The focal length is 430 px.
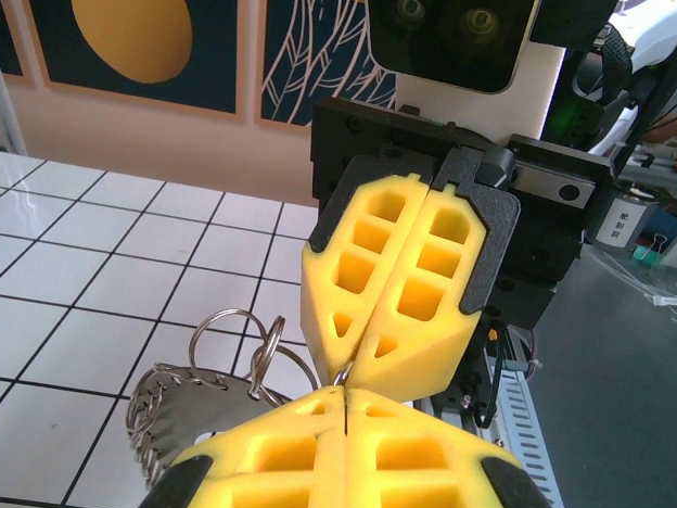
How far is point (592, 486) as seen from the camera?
42.5 cm

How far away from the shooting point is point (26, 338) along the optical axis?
449mm

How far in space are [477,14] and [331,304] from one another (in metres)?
0.080

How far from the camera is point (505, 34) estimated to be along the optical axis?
0.343 feet

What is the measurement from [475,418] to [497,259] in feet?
1.304

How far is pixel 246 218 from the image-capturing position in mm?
677

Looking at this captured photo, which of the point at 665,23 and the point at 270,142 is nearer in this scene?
the point at 665,23

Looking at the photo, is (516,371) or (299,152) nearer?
(516,371)

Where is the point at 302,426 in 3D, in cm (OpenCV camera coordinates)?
(-0.6, 3.0, 7.4)

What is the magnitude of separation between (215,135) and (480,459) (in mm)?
750

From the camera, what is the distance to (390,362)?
0.103 meters

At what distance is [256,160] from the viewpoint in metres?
0.757

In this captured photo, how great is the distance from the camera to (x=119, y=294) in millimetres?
515

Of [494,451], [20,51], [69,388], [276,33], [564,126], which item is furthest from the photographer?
[20,51]

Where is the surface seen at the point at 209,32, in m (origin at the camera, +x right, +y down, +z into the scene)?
(-0.194, -0.334, 0.641)

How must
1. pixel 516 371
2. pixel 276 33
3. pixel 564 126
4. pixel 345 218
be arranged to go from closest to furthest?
pixel 345 218 → pixel 564 126 → pixel 516 371 → pixel 276 33

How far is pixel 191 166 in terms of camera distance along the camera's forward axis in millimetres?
768

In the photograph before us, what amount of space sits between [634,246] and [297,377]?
0.663m

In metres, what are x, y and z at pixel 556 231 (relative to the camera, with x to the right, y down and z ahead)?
(0.075, -0.008, 0.148)

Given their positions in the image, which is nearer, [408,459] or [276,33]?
[408,459]

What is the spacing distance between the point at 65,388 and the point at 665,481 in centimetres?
61.5

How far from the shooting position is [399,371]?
4.15 inches

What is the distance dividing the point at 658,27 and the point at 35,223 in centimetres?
72.7
